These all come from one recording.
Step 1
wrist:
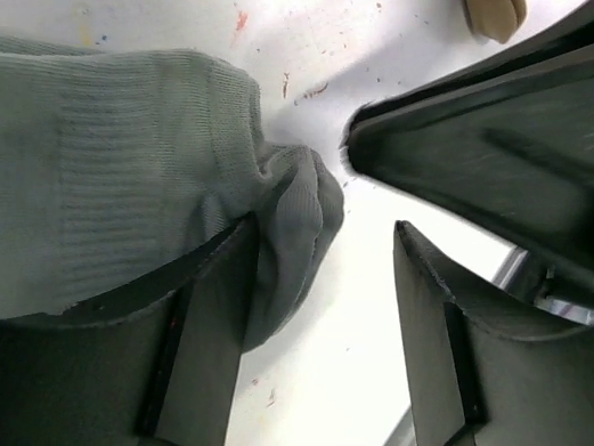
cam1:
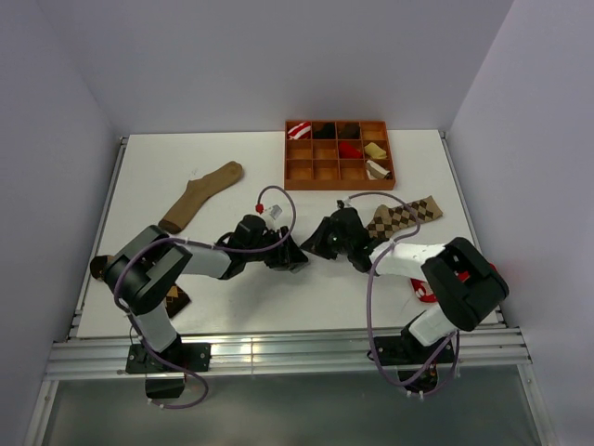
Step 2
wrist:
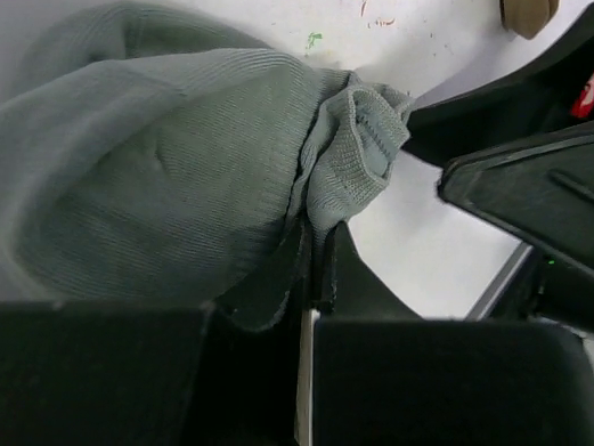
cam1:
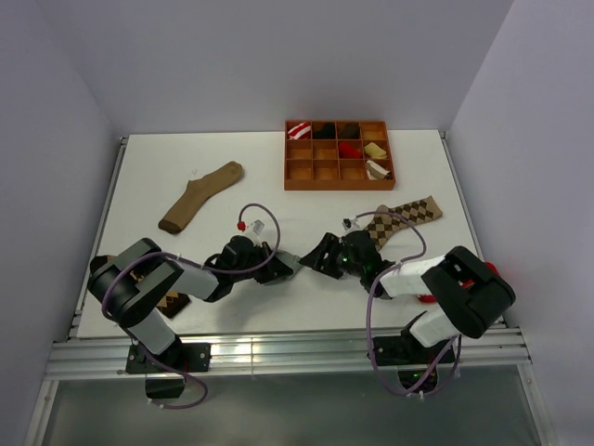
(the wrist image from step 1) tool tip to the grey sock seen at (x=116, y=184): 6.5 centimeters
